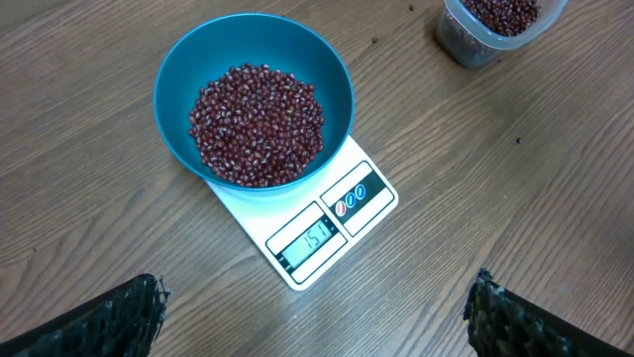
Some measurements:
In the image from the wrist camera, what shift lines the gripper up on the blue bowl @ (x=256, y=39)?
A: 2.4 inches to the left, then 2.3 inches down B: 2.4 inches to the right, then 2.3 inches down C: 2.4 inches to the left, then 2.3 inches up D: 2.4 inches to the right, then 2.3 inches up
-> C: 2.4 inches to the left, then 2.3 inches up
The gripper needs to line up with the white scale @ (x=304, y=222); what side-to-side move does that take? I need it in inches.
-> 0.5 inches to the left
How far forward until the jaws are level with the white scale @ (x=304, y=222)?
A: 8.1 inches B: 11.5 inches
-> A: 8.1 inches
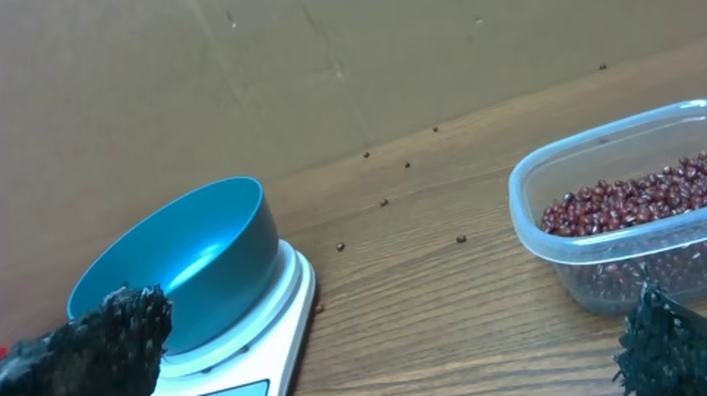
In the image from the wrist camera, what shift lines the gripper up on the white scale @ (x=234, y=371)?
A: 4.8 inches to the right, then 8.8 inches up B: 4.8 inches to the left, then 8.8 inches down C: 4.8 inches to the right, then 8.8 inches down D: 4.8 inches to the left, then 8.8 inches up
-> B: 4.8 inches to the left, then 8.8 inches down
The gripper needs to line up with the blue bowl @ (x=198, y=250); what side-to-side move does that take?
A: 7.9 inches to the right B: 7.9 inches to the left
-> B: 7.9 inches to the left
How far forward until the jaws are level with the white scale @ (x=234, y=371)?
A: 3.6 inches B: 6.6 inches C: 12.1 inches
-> B: 6.6 inches
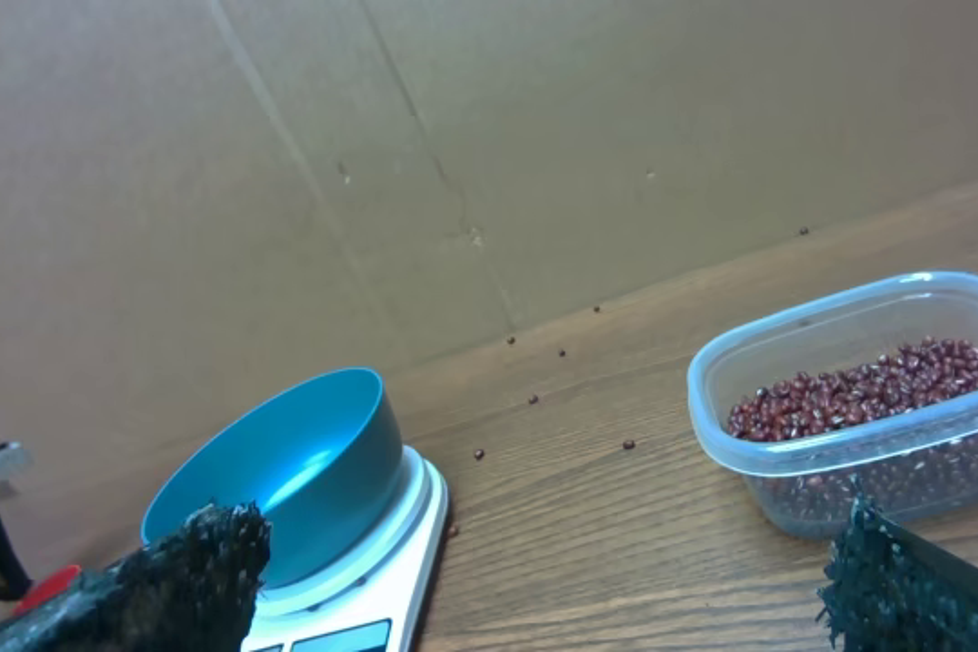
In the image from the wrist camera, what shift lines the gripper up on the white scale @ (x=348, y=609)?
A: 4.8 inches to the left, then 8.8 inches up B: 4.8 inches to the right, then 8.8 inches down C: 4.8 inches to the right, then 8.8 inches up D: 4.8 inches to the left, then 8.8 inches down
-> D: 4.8 inches to the left, then 8.8 inches down
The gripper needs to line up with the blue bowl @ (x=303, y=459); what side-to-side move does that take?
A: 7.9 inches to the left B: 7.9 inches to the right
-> A: 7.9 inches to the left
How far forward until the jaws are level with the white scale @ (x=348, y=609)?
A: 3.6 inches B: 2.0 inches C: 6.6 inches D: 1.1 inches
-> C: 6.6 inches
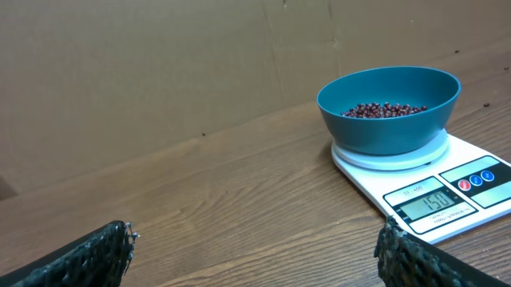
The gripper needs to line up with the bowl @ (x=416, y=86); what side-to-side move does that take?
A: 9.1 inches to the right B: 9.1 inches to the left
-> A: 9.1 inches to the right
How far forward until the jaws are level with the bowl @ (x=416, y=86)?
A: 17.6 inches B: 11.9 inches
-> B: 11.9 inches
